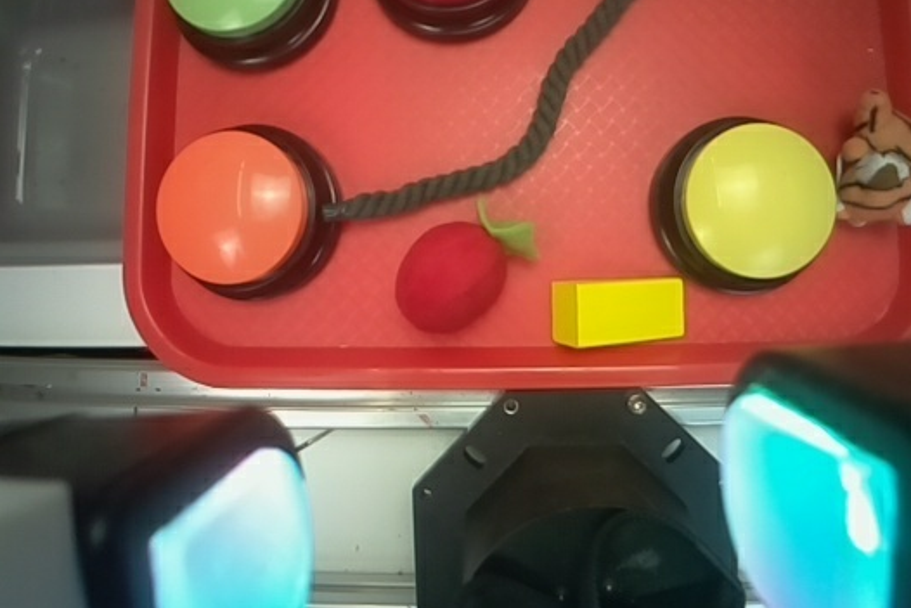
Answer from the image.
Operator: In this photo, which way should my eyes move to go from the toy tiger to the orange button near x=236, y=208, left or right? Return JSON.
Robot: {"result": "left"}
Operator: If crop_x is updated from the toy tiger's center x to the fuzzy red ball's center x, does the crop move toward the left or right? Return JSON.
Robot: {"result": "left"}
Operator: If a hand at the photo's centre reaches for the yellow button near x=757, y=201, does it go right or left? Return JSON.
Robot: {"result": "right"}
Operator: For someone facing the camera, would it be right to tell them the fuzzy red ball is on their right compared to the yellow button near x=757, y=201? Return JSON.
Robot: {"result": "yes"}
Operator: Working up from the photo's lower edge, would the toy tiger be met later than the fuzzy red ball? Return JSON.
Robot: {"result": "yes"}
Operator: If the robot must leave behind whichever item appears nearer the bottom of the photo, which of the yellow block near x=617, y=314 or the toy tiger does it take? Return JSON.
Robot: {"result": "the toy tiger"}
